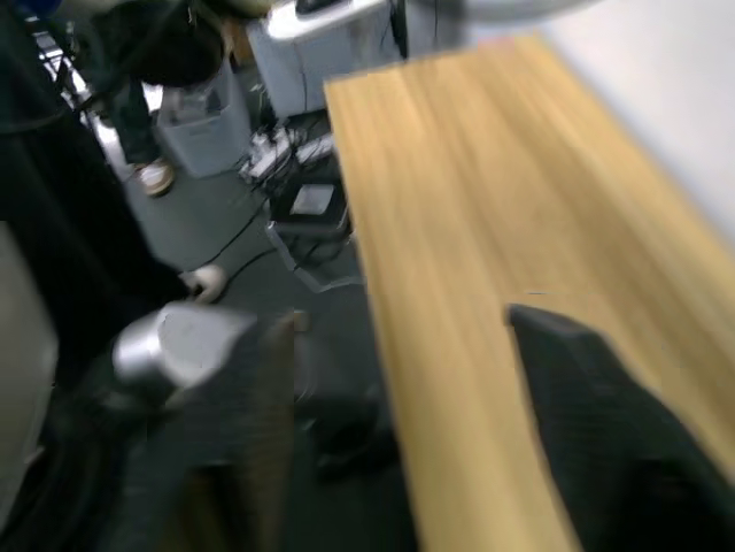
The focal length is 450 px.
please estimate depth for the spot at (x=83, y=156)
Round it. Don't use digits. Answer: eighty centimetres
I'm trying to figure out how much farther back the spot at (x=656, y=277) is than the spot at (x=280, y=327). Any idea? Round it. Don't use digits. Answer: twenty-seven centimetres
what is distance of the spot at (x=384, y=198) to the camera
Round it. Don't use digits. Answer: forty-six centimetres
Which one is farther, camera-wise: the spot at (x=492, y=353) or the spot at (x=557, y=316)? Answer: the spot at (x=492, y=353)
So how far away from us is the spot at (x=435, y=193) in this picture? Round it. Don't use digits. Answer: forty-five centimetres
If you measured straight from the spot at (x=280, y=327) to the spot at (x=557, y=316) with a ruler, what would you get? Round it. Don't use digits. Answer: six centimetres
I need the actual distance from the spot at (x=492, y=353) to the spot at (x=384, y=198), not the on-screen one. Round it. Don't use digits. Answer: twenty centimetres
